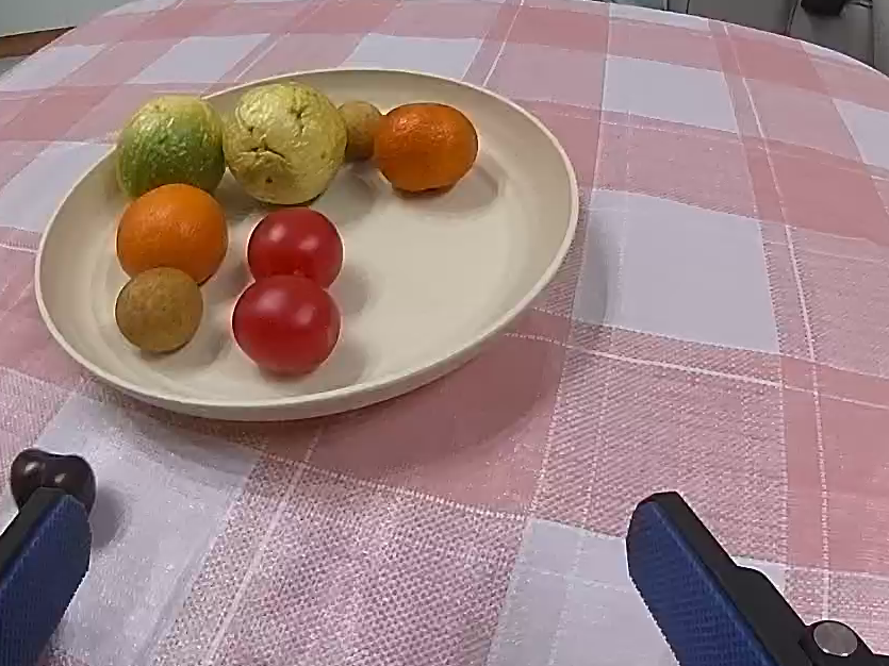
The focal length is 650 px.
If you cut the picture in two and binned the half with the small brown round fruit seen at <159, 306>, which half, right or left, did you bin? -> left
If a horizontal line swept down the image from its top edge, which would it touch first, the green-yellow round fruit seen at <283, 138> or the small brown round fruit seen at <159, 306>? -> the green-yellow round fruit
